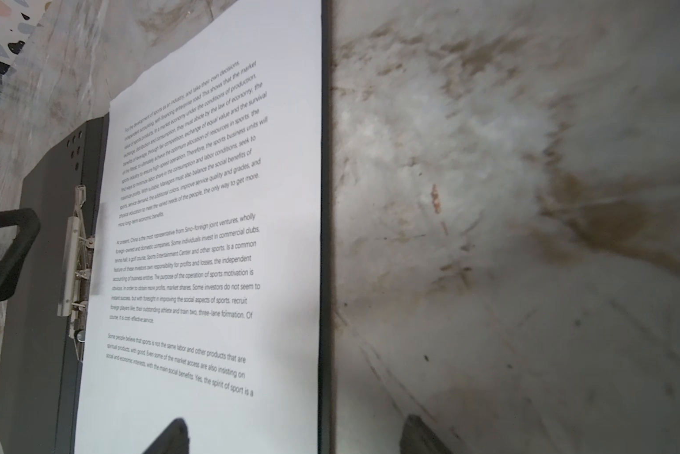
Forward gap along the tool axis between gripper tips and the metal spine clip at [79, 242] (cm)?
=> 16 cm.
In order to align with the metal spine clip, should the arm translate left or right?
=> Left.
